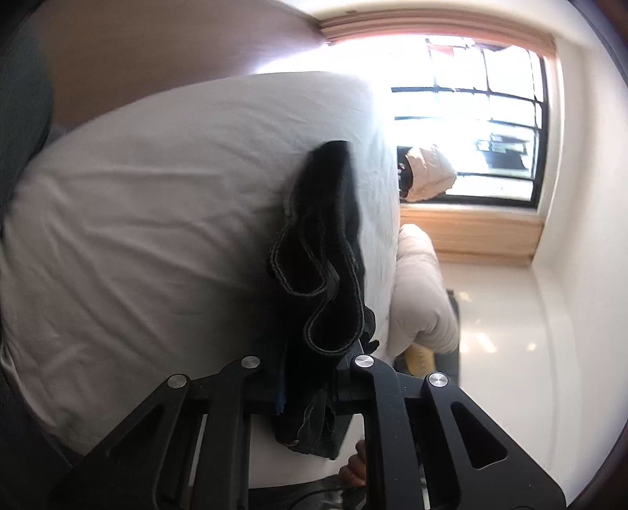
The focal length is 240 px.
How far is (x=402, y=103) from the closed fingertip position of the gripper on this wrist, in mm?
3347

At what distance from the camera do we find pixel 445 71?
193.9 centimetres

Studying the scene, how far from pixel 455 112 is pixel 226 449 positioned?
11.392 feet

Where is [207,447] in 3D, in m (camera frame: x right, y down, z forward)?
(-0.025, 0.047, 0.042)

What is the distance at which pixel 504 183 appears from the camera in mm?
2493

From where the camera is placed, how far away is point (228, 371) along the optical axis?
2.92 inches

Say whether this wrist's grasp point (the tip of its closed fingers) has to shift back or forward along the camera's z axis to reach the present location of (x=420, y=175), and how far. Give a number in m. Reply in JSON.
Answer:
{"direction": "forward", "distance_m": 2.292}

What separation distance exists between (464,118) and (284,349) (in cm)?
346.1

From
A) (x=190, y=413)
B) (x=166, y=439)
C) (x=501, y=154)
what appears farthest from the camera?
(x=501, y=154)

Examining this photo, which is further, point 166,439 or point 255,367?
point 255,367

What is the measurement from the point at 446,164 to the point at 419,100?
95.3 cm

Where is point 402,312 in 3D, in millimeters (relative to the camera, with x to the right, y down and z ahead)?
(573, 350, 1408)

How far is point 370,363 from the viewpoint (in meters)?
0.078

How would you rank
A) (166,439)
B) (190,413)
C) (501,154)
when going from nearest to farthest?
(166,439) → (190,413) → (501,154)

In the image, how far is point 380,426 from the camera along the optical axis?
50mm

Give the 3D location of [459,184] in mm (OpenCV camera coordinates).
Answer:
(2139, -1021, 2885)

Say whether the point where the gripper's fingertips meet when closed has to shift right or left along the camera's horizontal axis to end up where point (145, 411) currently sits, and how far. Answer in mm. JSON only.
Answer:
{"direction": "left", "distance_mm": 51}

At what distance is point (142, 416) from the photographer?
4.8 centimetres

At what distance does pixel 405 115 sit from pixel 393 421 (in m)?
3.428

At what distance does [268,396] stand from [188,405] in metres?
0.028

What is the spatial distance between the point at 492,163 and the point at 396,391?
12.051 ft

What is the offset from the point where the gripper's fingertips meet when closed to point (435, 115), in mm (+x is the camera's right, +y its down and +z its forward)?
(1628, -1848, 2318)

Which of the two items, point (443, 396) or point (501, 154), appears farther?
point (501, 154)

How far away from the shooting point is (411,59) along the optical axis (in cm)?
201.6

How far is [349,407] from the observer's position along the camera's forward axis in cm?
6.9

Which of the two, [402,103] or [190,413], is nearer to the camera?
[190,413]

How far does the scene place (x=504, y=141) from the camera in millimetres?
2138
